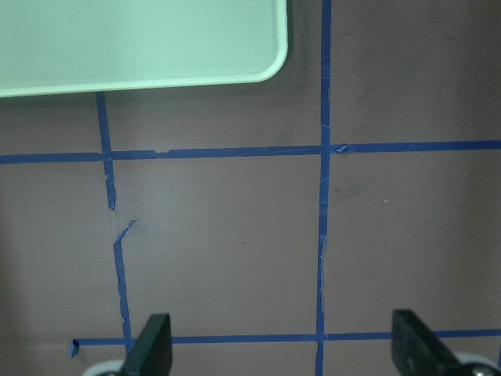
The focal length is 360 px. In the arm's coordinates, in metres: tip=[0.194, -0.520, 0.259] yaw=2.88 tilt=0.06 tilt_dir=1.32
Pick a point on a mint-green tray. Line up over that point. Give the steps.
Mint-green tray: pixel (63, 46)
Spot straight below the gripper: (264, 200)
Gap right in the image ≈ -0.208 m
Gap up in the image ≈ 0.172 m
Image right, in the arm's axes = (cos(yaw), sin(yaw)) = (cos(2.88), sin(2.88)) = (-0.966, 0.259)
Image up, in the arm's axes = (-sin(yaw), cos(yaw)) = (-0.259, -0.966)
Move = gap right · image right + gap up · image up = -0.208 · (-0.966, 0.259) + 0.172 · (-0.259, -0.966) = (0.156, -0.220) m
New position = tip + move = (0.194, -0.520) + (0.156, -0.220) = (0.350, -0.740) m
Length of the move = √(0.156² + (-0.220)²) = 0.270 m
Lined up before the move (within 0.02 m)? 0.270 ≥ 0.02, so no
